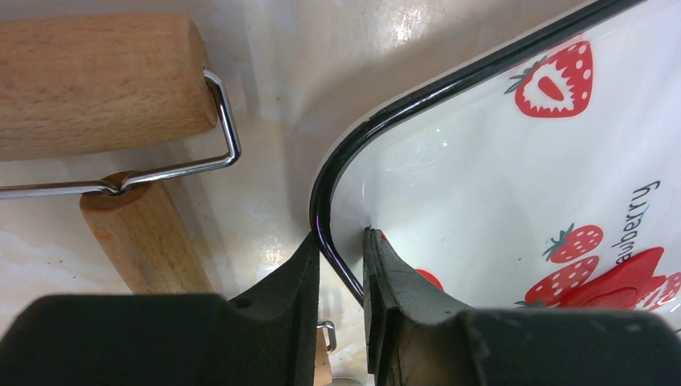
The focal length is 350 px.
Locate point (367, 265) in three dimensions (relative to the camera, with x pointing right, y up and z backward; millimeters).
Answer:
(8, -26, -126)

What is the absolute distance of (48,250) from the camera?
0.403ft

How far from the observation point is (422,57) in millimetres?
113

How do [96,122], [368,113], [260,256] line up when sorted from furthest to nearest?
[260,256]
[368,113]
[96,122]

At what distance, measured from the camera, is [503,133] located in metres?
0.137

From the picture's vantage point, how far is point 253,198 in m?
0.131

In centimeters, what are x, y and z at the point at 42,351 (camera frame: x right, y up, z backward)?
(-2.7, -1.4, -3.1)

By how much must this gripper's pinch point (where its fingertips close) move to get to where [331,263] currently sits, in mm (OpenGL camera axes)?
(-7, -11, -3)

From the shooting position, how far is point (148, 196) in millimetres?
98

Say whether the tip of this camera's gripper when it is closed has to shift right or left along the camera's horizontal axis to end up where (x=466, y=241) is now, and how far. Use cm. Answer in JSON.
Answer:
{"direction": "right", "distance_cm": 6.0}

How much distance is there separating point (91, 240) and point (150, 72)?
8.5cm

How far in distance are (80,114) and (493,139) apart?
0.435ft

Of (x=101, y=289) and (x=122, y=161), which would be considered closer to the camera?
(x=122, y=161)

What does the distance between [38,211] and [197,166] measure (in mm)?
62

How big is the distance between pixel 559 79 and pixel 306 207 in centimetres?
10.7

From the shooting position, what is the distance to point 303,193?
136 millimetres

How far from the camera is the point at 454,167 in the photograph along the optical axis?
0.467ft

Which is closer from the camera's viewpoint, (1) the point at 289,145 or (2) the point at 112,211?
(2) the point at 112,211

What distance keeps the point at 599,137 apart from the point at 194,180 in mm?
168

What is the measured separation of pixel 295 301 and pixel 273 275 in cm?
2.2

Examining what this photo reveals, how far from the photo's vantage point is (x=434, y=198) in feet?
0.494

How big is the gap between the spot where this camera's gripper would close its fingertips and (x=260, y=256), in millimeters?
38

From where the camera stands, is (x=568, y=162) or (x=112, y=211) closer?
(x=112, y=211)

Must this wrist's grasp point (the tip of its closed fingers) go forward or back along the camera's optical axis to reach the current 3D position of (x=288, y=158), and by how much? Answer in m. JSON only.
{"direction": "back", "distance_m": 0.025}

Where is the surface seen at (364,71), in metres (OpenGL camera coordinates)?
(0.006, 0.039, -0.112)

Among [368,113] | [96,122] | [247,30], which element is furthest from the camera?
[368,113]

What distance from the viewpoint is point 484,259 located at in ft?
0.613
